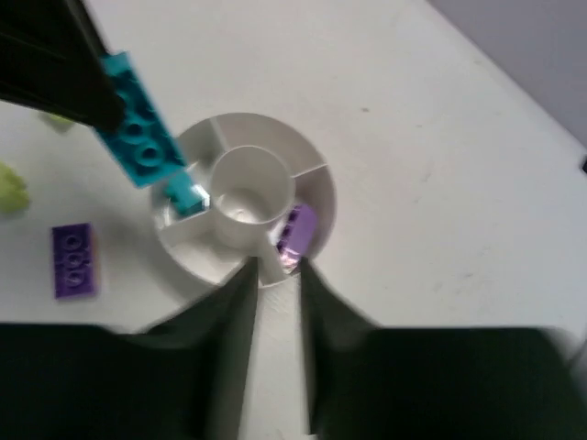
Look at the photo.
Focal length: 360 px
The distance between the lens and the spot at [71, 344] is 1.4 in.
Between the spot at [138, 157] and the spot at [65, 115], the object deeper in the scene is the spot at [138, 157].
The Euclidean distance from the spot at [65, 115] to the spot at [203, 131] measures 6.0 in.
distance from the spot at [239, 55] to the spot at [71, 344] is roughly 17.6 in
From where the picture was taken, the spot at [203, 131] is about 11.9 in away.
